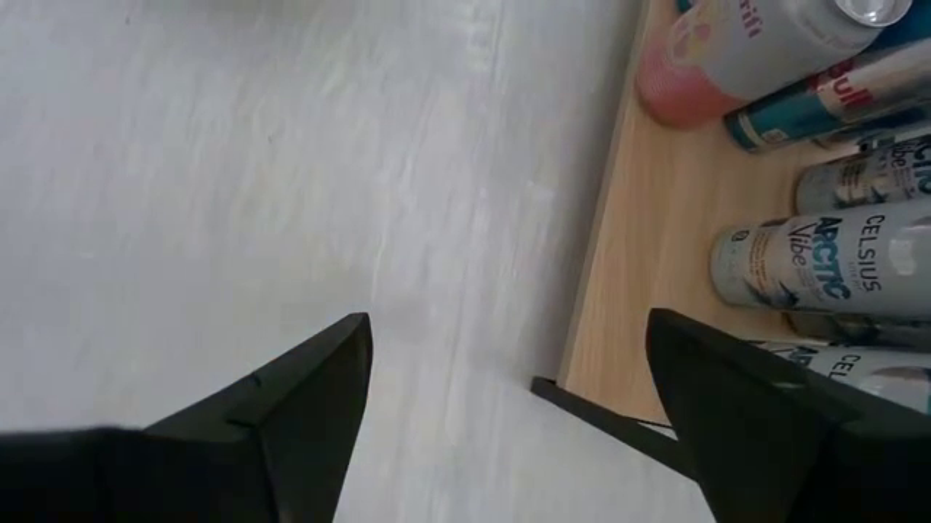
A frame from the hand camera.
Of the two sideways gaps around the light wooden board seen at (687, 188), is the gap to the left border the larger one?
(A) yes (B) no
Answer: A
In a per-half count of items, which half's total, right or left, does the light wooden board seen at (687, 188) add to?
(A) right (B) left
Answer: A
